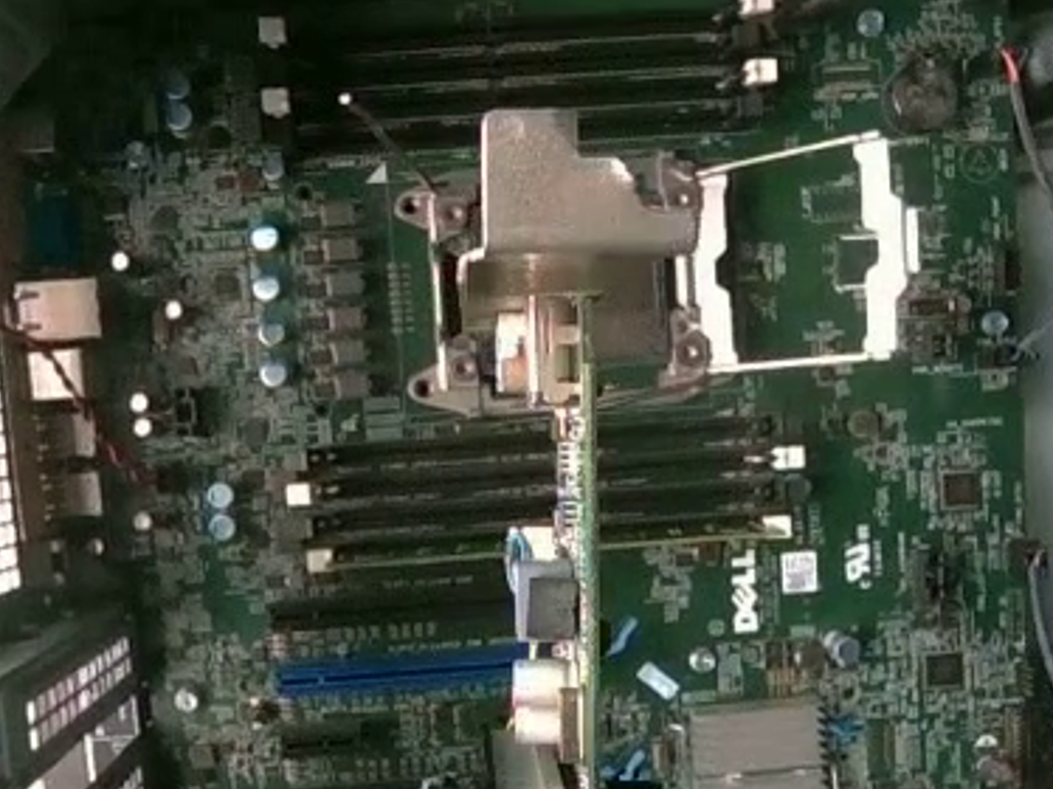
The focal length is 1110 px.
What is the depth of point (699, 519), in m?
0.35
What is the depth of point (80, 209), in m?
0.34
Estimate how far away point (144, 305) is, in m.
0.34
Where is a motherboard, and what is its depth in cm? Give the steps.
Pixel: (801, 629)
Edge pixels: (130, 468), (1019, 443)
Size in pixels = √((1019 - 130)² + (468 - 443)²) = 889 px
True size ≈ 27.7 cm
Depth = focal length · true size / size in pixels = 1110 · 27.7 / 889 = 34.6 cm
